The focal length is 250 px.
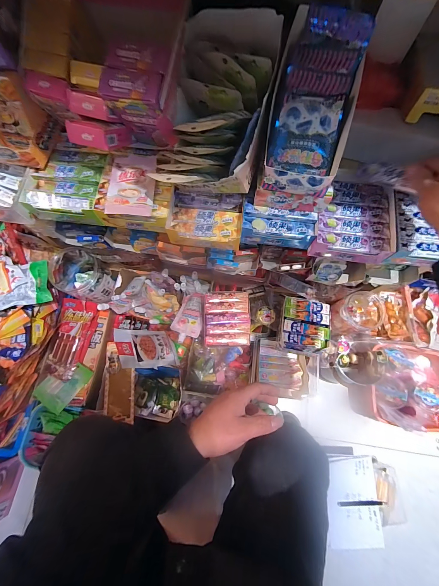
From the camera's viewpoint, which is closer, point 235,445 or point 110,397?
point 235,445

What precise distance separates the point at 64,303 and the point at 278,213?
2.249 ft

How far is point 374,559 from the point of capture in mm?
754

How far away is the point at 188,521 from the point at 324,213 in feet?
2.88

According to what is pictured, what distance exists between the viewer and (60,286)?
76.7 centimetres

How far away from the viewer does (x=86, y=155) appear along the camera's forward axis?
0.47 metres

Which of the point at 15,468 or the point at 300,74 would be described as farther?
the point at 15,468

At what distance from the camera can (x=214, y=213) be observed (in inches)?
18.19

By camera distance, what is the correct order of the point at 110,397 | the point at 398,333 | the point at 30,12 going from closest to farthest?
1. the point at 30,12
2. the point at 110,397
3. the point at 398,333

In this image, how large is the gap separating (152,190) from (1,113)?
258mm

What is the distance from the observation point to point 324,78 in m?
0.37

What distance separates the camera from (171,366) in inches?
29.63

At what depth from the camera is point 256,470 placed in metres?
0.37

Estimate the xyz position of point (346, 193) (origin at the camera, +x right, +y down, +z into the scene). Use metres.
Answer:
(0.233, -0.182, 0.463)

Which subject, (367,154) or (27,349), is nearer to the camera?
(367,154)

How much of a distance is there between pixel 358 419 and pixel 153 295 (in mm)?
781

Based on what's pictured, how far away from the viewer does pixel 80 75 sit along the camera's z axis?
1.257 ft

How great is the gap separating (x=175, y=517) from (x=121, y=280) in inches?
27.83

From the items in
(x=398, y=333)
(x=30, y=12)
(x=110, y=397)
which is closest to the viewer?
(x=30, y=12)

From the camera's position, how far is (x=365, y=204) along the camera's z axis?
45.5 cm

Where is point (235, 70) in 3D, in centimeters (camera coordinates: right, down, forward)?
(2.2, -31.0, 35.2)

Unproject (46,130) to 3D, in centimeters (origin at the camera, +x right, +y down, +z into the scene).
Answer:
(-30.6, -28.7, 44.7)

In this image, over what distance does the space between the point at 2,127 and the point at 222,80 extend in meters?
0.37
